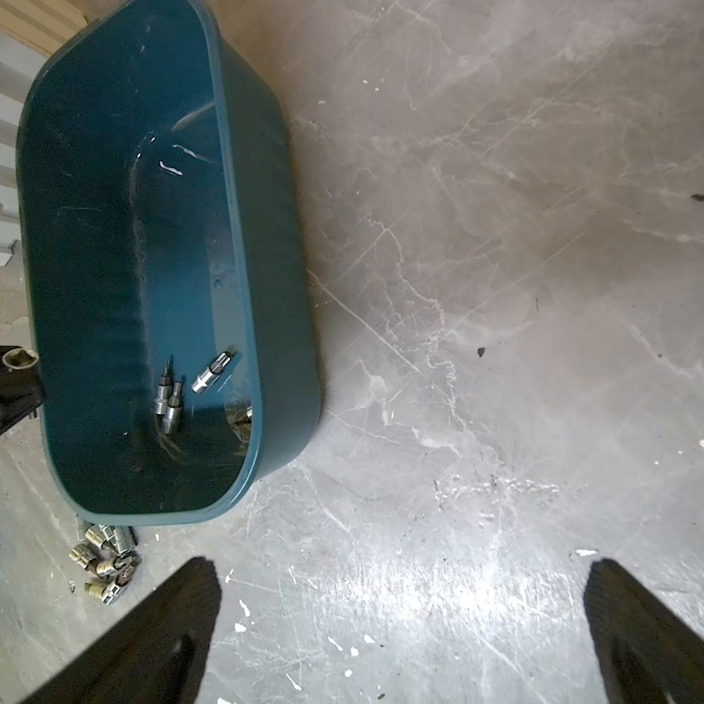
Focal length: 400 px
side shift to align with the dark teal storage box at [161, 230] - left by 0.17 meters
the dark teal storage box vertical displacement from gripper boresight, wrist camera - up by 0.03 meters
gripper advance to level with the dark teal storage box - 0.22 meters
